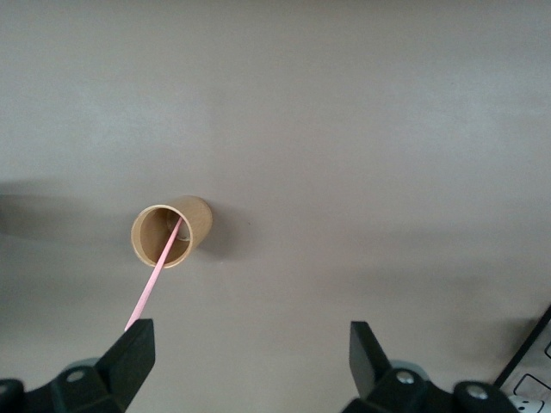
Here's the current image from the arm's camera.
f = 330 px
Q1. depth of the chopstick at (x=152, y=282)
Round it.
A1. I'd estimate 15 inches.

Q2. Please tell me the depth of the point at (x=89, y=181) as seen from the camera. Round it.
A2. About 21 inches from the camera.

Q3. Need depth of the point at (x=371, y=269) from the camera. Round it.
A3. The depth is 22 inches.

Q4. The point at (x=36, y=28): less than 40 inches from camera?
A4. Yes

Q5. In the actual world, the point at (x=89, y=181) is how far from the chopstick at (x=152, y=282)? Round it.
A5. Somewhere around 10 inches.

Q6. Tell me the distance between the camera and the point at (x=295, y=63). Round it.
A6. Close to 20 inches.

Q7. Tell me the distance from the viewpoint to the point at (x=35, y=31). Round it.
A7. 19 inches from the camera.

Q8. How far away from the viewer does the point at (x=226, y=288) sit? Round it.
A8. Close to 22 inches.

